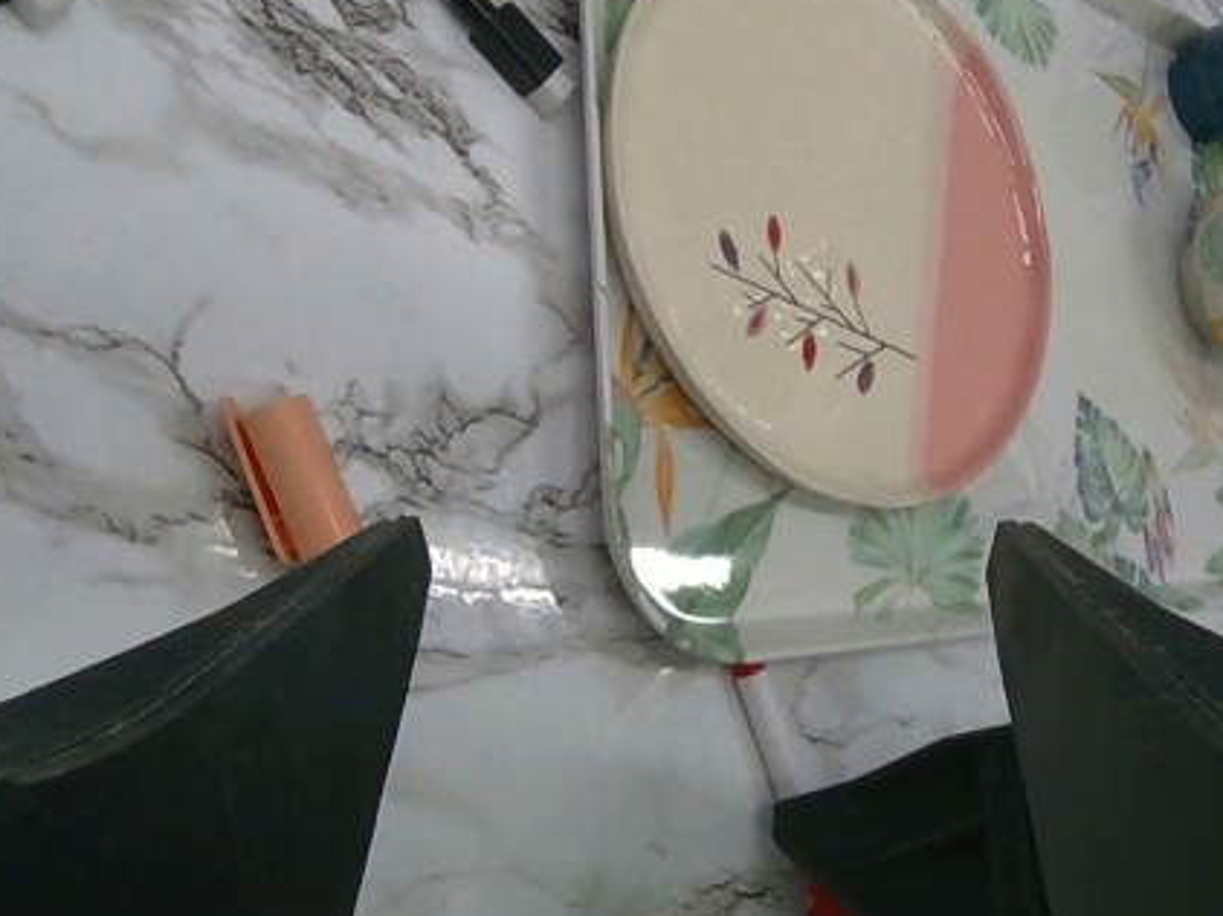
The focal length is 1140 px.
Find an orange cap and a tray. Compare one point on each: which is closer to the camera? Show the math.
Orange cap: at (288, 479), depth ≈ 25.1 cm
Tray: at (607, 224), depth ≈ 32.8 cm
Compare the depths: 25.1 < 32.8
Closer: orange cap
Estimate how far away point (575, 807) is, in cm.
30.5
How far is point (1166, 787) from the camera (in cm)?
8.9
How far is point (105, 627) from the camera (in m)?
0.24
